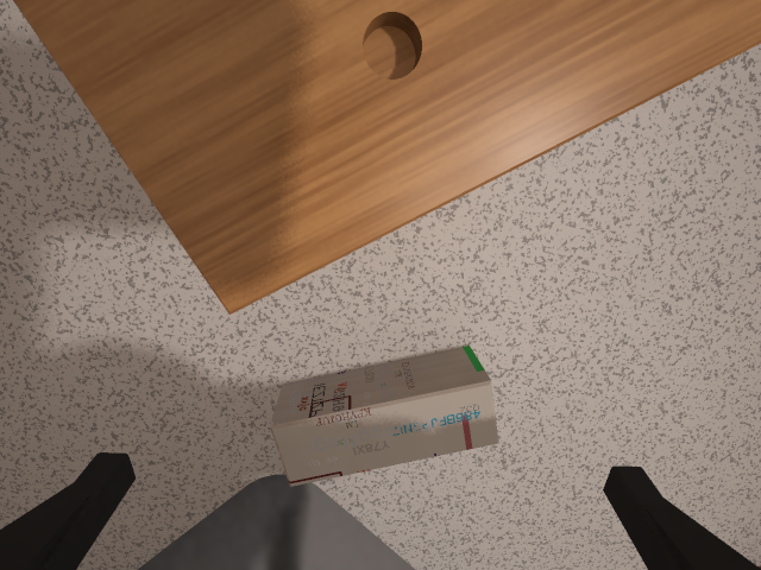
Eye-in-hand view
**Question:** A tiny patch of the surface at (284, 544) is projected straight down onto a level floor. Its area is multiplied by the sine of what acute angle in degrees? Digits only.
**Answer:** 0

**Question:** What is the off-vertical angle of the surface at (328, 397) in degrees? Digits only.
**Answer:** 0

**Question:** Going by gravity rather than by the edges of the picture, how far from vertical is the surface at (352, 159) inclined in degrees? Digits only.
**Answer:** 90

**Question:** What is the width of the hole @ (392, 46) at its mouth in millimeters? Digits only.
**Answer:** 8

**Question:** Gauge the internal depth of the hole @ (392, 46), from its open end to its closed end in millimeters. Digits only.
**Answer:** 6

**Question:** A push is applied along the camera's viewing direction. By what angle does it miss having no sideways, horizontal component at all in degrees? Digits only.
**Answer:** 18

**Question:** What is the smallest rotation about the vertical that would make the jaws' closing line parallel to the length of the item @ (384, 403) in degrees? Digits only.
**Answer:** 13

